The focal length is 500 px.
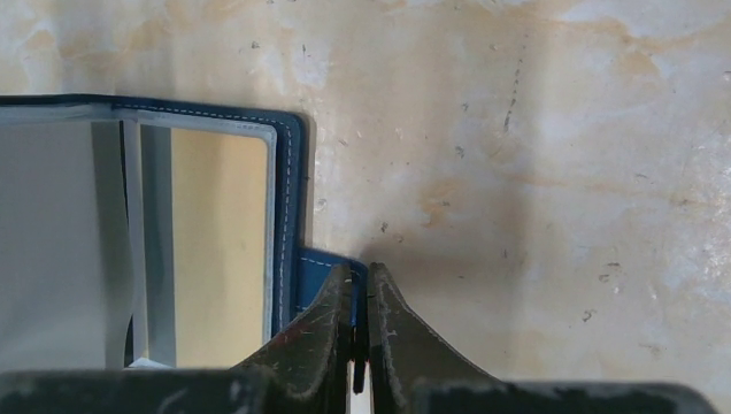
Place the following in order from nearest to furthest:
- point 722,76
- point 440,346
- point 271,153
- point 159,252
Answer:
point 440,346
point 722,76
point 271,153
point 159,252

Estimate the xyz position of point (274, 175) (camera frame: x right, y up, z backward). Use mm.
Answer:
(-28, 10, -153)

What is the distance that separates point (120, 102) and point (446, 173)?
0.380ft

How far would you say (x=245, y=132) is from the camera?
0.506 feet

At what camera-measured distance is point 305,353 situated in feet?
0.272

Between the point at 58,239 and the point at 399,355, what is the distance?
11.2cm

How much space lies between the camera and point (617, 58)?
11.7 centimetres

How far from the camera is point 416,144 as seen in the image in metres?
0.139

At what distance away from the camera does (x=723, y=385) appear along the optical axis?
122mm

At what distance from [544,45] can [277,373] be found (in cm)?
9.9

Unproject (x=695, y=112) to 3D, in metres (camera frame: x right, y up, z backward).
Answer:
(0.077, 0.022, -0.113)

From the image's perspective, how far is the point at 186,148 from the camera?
0.535 ft

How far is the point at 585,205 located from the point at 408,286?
0.055m

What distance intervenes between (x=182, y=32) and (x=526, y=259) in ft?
0.418

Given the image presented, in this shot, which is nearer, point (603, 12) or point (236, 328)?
point (603, 12)

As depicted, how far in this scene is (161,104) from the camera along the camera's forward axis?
0.167m

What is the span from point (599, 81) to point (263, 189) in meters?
0.099

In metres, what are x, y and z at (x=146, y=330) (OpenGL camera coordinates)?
(-0.080, -0.045, -0.183)

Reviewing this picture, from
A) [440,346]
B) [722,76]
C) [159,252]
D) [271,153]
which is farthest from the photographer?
[159,252]

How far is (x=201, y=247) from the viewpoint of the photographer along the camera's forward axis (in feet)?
0.550

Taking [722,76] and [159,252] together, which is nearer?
[722,76]

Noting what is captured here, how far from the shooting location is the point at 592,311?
0.427 ft

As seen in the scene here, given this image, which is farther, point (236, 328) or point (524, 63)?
point (236, 328)
